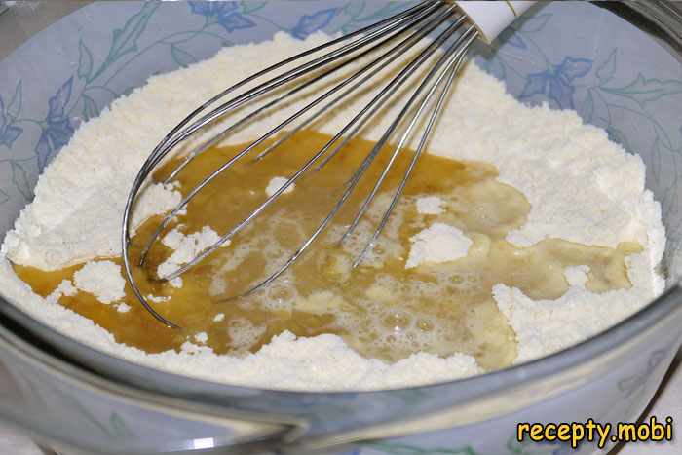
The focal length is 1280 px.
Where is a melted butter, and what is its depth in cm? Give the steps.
Pixel: (326, 273)
Edge pixels: (15, 268), (638, 248)
Apparent size = √((638 − 15)² + (268 − 248)²) = 623 px
Real size ≈ 18.0 cm
Depth = focal length × real size / apparent size = 1280 × 18.0 / 623 = 37.0 cm
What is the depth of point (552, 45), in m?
0.413
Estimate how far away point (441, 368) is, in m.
0.336
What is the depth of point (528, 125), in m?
0.410
